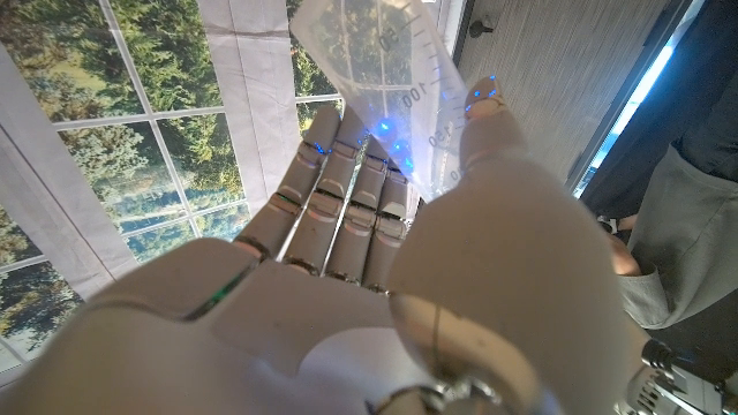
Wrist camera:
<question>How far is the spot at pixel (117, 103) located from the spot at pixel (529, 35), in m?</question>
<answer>roughly 1.82 m</answer>
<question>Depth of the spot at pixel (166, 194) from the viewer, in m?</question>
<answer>roughly 0.51 m</answer>
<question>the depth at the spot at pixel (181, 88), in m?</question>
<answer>roughly 0.45 m</answer>
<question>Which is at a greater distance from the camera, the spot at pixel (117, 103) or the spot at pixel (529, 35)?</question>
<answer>the spot at pixel (529, 35)</answer>
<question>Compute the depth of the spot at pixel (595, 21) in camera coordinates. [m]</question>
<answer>roughly 1.24 m</answer>
